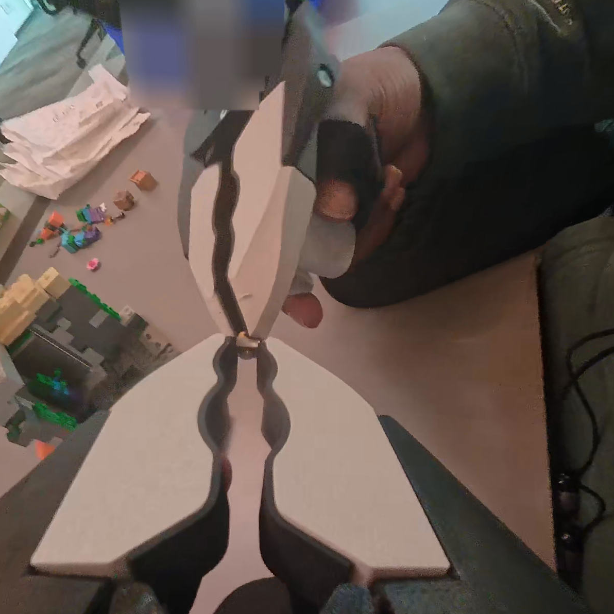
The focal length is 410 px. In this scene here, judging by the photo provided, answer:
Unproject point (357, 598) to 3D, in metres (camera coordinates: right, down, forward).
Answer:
(0.007, 0.041, 0.054)

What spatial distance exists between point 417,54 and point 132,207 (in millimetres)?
359

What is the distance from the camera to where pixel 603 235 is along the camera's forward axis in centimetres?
24.0

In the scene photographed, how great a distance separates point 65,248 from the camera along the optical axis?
46.8 cm

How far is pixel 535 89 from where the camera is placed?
0.842 ft

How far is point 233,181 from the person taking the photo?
0.178m

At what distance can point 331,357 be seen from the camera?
10.98 inches

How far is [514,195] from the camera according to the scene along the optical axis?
285 mm

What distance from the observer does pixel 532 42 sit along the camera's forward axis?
0.246 metres

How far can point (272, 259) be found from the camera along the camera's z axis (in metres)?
0.139

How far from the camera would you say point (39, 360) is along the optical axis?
0.297 m

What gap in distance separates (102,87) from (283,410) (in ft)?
2.295

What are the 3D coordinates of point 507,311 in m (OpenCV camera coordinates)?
(0.111, 0.007, 0.261)

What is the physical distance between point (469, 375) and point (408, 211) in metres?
0.125

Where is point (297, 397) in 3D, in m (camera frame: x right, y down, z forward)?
(-0.003, 0.023, 0.098)
